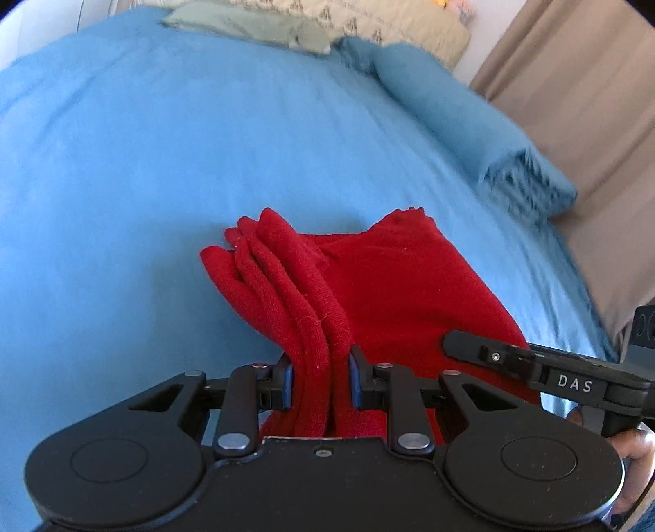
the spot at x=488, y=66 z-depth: 42.9 in
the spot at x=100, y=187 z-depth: 9.8 in
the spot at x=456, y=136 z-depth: 27.6 in
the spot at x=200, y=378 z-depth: 3.5 in
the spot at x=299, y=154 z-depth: 16.8 in
